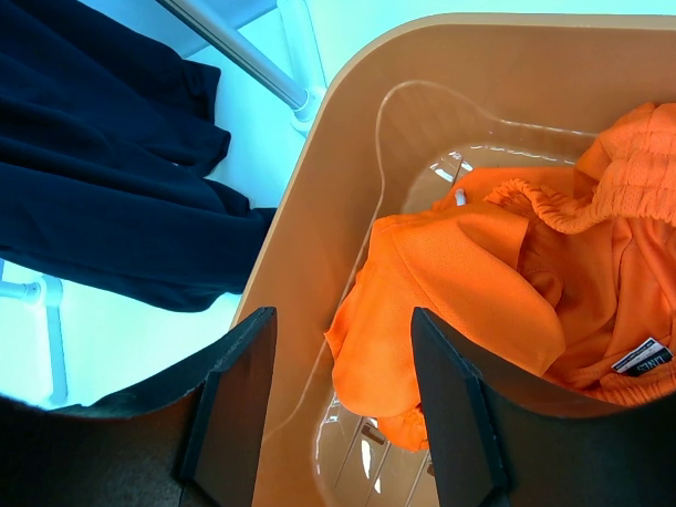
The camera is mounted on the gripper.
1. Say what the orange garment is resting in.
A tan plastic bin.
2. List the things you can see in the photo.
There is an orange garment, a tan plastic bin, dark fabric, a metal bar with white fittings, and two dark gripper fingers.
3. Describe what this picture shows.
A gripper is positioned over a tan plastic bin holding an orange garment, with dark fabric and a metal bar beside it.
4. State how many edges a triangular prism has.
A triangular prism has nine edges.
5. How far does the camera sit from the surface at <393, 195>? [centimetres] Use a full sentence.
In camera coordinates, the surface at <393, 195> has a depth of 38.4 centimetres.
